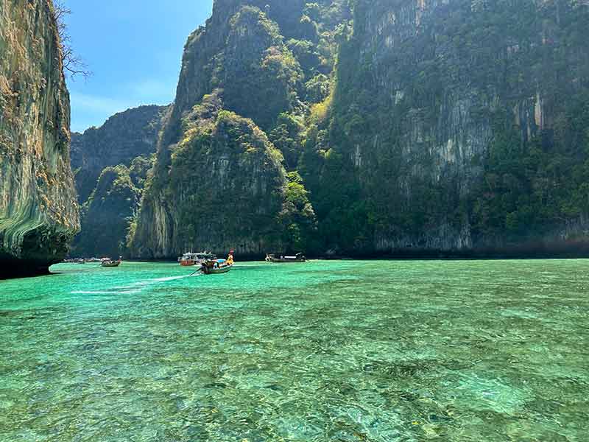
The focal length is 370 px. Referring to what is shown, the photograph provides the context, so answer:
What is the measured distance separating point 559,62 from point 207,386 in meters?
81.1

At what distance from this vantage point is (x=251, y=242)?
74375 mm

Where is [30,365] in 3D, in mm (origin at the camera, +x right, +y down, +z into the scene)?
(-5572, 3038, 7852)

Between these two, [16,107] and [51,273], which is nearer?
[16,107]

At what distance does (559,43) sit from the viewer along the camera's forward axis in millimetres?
65812

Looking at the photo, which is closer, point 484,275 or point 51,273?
point 484,275

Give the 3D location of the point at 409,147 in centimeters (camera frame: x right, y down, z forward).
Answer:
(2372, -1508, 7656)

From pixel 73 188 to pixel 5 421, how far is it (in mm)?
37228

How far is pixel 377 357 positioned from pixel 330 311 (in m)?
5.55

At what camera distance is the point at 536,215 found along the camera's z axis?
60.7 m

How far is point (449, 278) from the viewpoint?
2530 centimetres

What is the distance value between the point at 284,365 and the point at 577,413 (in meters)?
4.81

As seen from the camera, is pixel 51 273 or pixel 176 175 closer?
pixel 51 273

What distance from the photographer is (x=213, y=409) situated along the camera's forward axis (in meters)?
5.62

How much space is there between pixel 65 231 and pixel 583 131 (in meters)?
73.8

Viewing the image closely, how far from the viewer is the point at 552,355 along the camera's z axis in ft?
25.8

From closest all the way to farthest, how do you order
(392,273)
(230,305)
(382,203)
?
(230,305) → (392,273) → (382,203)

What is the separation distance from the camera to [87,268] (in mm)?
57281

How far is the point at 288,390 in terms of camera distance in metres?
6.32

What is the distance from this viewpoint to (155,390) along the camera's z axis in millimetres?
6445

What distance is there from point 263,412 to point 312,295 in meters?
13.0

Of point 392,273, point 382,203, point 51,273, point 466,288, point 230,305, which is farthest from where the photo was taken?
point 382,203

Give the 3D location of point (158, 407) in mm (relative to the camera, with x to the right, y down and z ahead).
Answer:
(-2096, 2868, 5738)
